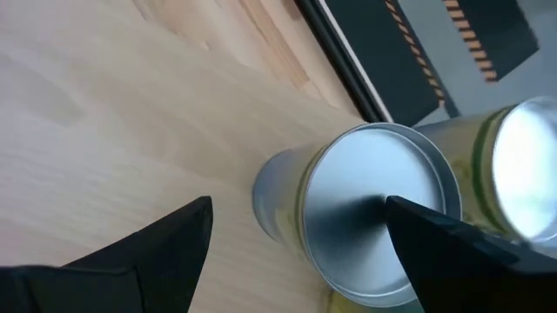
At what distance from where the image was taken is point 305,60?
1.181 ft

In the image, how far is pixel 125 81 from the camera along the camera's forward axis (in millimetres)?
173

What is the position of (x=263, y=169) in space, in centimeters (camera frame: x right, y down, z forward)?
(-0.9, 0.7, 18.5)

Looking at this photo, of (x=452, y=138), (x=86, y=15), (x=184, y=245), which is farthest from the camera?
(x=86, y=15)

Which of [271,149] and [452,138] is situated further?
[271,149]

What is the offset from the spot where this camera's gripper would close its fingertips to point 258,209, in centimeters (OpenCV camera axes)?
(-2.2, 1.4, 6.5)

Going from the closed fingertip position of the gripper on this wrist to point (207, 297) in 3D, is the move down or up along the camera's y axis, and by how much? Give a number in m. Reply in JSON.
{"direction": "down", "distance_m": 0.070}

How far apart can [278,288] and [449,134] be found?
0.140m

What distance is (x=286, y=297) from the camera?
18.9 cm

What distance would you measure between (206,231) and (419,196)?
0.088m

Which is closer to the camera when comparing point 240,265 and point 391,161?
point 391,161

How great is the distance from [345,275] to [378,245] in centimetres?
1.8

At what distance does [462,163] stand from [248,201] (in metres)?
0.122

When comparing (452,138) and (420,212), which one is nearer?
(420,212)

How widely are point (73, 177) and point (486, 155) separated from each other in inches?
8.38

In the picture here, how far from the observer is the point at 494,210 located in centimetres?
11.8

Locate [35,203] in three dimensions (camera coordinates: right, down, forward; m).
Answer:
(-0.136, 0.026, 0.157)

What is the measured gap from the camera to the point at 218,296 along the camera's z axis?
178 millimetres

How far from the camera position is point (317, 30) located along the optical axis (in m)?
0.365

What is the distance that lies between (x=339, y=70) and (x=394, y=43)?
0.091 meters

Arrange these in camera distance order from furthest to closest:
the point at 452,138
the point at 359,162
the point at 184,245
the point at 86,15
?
the point at 86,15 > the point at 452,138 > the point at 359,162 > the point at 184,245

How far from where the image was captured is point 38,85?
0.530 ft

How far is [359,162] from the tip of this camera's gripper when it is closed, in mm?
28

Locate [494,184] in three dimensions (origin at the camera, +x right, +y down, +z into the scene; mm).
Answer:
(91, 11, 116)

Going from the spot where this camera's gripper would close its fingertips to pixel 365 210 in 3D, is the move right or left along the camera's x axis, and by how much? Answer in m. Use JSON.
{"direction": "right", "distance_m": 0.024}

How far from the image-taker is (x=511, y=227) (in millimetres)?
118

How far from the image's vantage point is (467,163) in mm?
127
